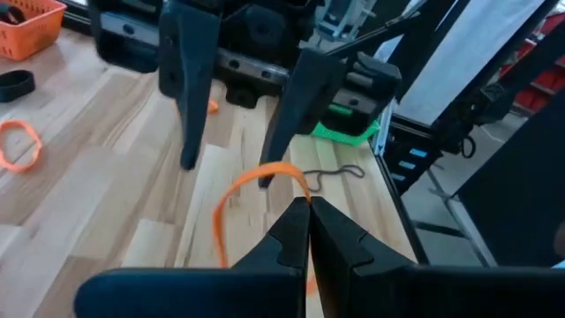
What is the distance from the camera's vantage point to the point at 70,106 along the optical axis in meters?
0.37

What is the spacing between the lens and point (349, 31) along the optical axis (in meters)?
2.95

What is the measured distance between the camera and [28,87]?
1.156 feet

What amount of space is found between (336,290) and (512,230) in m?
2.29

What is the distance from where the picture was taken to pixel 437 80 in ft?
8.64

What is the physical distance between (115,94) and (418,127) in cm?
65.2

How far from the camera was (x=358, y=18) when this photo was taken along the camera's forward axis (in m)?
3.07

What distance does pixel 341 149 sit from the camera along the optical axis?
1.762ft

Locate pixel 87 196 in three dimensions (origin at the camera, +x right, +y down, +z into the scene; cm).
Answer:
(-20.1, 3.6, 29.0)

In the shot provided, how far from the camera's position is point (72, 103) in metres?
0.37

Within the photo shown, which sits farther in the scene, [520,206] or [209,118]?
[520,206]

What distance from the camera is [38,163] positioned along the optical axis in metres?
0.29

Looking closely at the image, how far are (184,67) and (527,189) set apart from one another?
7.467 feet

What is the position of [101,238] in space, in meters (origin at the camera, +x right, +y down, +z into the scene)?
(-0.172, 0.072, 0.265)

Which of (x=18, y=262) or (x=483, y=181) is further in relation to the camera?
(x=483, y=181)

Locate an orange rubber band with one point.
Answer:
(256,191)

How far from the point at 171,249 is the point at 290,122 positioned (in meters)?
0.21
